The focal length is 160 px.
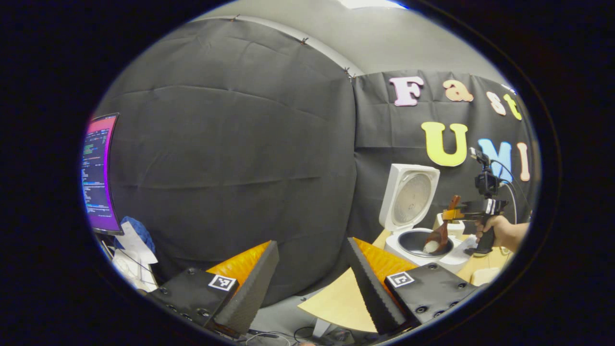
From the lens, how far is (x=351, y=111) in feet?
3.758

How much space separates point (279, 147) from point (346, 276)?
67.3cm

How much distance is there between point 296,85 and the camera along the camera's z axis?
2.397ft

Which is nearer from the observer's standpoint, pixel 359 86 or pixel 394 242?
pixel 394 242

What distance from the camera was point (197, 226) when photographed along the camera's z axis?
0.440 meters

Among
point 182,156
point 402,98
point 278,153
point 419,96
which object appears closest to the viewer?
point 182,156

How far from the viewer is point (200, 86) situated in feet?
1.237

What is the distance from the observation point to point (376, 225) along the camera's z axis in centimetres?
100.0

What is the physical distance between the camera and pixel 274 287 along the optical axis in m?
0.699

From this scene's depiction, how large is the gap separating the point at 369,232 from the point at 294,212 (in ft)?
2.144

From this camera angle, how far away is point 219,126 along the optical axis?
0.475 m

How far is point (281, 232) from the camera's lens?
2.395 feet

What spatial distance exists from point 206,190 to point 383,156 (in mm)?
1084

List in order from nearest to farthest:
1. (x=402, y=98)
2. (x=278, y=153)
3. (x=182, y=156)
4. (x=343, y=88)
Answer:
(x=182, y=156) < (x=278, y=153) < (x=402, y=98) < (x=343, y=88)

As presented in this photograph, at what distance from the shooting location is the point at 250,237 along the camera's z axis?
1.964 ft

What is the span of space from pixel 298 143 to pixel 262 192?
0.337m

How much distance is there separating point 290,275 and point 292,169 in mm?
755

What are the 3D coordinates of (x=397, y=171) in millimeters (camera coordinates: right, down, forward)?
(266, -11, 401)

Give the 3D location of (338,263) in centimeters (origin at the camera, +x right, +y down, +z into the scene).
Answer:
(25.2, 84.2, 108.1)

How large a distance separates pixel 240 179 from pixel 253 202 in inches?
4.99

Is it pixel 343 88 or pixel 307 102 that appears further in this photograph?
pixel 343 88

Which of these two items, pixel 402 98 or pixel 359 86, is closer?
pixel 402 98

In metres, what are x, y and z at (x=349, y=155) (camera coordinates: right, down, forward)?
(0.309, -0.165, 1.103)
